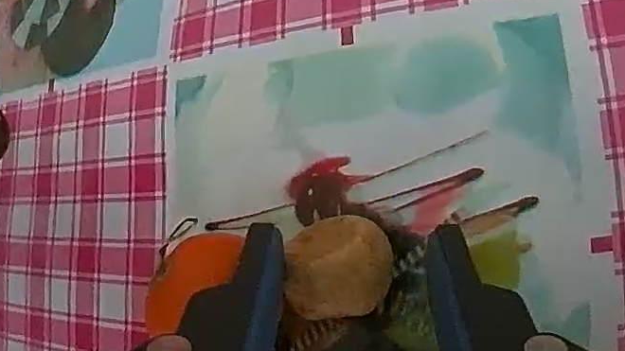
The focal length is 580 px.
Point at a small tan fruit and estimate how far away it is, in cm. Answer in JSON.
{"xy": [338, 260], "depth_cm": 12.6}
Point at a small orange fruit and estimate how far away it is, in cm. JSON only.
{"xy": [206, 260], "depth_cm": 12.3}
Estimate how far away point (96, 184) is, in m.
0.18
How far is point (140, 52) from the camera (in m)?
0.19
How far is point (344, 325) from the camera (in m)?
0.14
